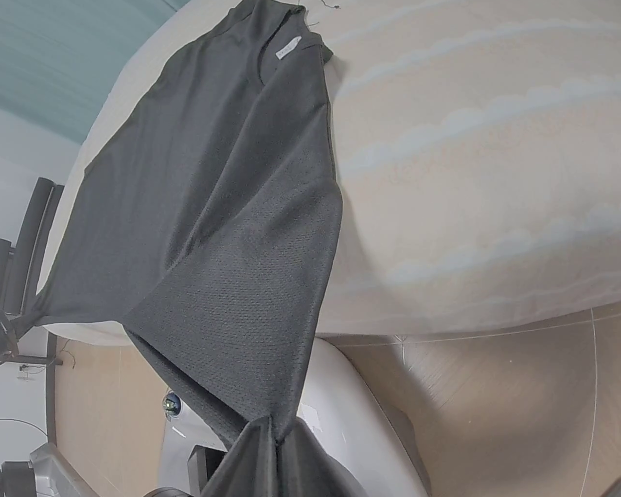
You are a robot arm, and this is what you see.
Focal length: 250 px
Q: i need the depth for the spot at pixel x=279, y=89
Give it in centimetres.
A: Close to 18.0 centimetres.
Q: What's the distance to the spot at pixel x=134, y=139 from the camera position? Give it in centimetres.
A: Estimated at 36.9 centimetres.
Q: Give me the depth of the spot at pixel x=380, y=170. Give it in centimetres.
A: Its depth is about 14.6 centimetres.
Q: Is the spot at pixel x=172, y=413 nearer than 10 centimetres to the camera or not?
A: nope
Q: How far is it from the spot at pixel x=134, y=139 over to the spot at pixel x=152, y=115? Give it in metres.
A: 0.056 metres or so.
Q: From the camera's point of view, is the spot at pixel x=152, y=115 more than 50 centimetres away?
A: nope
